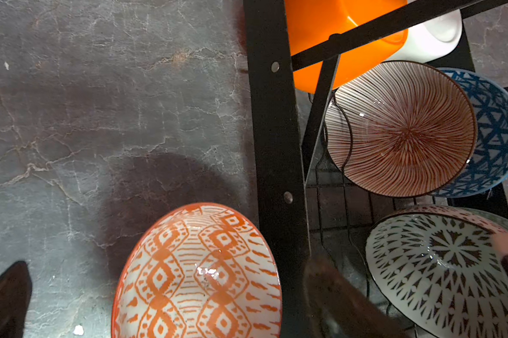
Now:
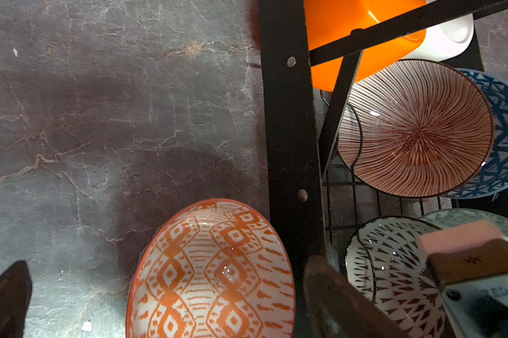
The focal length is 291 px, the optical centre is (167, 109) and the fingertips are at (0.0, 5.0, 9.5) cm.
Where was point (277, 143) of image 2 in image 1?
[263, 147]
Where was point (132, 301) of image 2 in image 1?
[117, 305]
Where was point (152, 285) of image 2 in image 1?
[142, 288]
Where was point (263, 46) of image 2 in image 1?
[249, 51]
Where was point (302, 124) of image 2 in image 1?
[286, 128]
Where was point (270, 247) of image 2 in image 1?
[256, 250]
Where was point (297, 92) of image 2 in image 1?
[280, 96]
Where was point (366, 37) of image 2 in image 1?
[345, 41]
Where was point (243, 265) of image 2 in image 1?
[232, 267]
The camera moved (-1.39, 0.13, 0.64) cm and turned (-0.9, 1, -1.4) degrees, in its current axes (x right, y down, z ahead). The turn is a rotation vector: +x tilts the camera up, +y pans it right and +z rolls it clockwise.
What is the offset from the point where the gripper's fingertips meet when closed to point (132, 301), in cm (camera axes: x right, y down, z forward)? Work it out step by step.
Match in image 1: (117, 305)
Lens distortion: small
With the camera's turn undone = (117, 305) rotated by (0.9, -1, 1.4) degrees = (108, 298)
Disparity in x = 108 − 132 = -24 px
Pixels from centre = 108 − 167 = -59 px
Depth = (focal length × move right − pixels from centre × move ahead) / disparity = (291 × (-1.39) − (-59) × 0.64) / (-24) = (-404.49 − (-37.76)) / (-24) = -366.73 / (-24) = 15.3 cm
Right of the camera ≈ -1.9 cm
Down from the camera ≈ 9.6 cm
From the fingertips = (right, down, depth) − fingertips = (-1.9, 9.6, 15.3) − (0.0, 5.0, 9.5) = (-1.9, 4.6, 5.8) cm
If I closed now, would that point be between the fingertips? no
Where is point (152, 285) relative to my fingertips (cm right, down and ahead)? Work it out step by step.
Match in image 1: (142, 288)
Lens distortion: small
With the camera's turn undone = (142, 288) rotated by (0.9, -1, 1.4) degrees = (133, 281)
Disparity in x = 133 − 152 = -19 px
Pixels from centre = 133 − 167 = -34 px
Depth = (focal length × move right − pixels from centre × move ahead) / disparity = (291 × (-1.39) − (-34) × 0.64) / (-19) = (-404.49 − (-21.76)) / (-19) = -382.73 / (-19) = 20.1 cm
Right of the camera ≈ -1.0 cm
Down from the camera ≈ 11.4 cm
From the fingertips = (right, down, depth) − fingertips = (-1.0, 11.4, 20.1) − (0.0, 5.0, 9.5) = (-1.0, 6.4, 10.6) cm
If I closed now, would that point be between the fingertips? no
